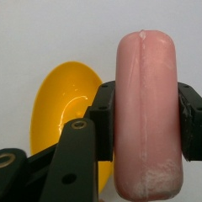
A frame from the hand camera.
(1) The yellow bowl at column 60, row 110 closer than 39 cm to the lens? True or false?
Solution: true
